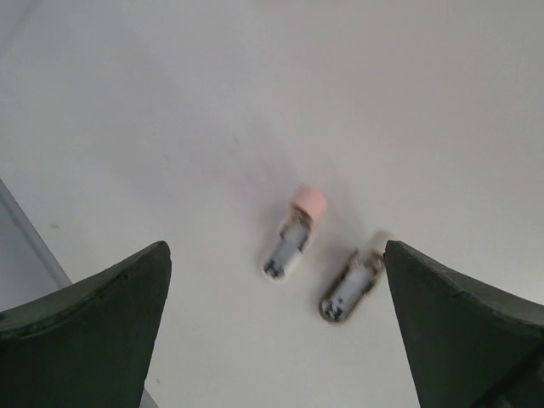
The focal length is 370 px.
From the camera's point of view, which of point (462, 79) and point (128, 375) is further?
point (462, 79)

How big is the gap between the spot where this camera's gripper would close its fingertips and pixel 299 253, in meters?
0.158

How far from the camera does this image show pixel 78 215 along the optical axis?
383mm

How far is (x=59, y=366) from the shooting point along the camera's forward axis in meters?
0.076

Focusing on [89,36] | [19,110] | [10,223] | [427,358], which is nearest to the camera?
[427,358]

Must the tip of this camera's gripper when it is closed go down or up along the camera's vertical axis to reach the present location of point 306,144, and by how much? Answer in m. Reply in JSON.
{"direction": "up", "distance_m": 0.068}

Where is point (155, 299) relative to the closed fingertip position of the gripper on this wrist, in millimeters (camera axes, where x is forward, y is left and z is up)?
(-18, 44, -16)

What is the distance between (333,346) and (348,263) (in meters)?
0.078

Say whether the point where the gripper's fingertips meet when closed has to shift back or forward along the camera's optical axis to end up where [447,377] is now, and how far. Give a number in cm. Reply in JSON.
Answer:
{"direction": "back", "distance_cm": 5.5}

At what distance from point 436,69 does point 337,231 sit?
145 millimetres

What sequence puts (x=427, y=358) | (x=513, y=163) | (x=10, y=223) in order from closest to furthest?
(x=427, y=358)
(x=513, y=163)
(x=10, y=223)

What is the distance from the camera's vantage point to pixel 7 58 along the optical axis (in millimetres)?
398

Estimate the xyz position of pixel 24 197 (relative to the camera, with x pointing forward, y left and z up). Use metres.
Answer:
(0.405, 0.270, 0.007)

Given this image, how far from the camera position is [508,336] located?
6.8cm

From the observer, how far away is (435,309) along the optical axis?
10.0 centimetres

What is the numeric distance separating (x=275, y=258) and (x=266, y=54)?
172mm

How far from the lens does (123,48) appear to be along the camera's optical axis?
0.353 metres

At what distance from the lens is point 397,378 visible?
29.3 cm

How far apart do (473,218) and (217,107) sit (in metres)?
0.229

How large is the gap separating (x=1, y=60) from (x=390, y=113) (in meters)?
0.410

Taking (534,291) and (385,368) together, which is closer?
(534,291)

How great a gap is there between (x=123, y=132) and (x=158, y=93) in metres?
0.052

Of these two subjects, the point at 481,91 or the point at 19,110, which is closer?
the point at 481,91

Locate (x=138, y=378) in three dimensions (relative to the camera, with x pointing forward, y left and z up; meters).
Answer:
(0.117, 0.042, -0.056)

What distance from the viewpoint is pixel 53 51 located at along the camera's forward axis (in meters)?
0.379

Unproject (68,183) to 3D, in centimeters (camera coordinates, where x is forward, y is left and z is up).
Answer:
(38.4, 21.1, 2.1)

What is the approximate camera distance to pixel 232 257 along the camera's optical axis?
0.332 meters
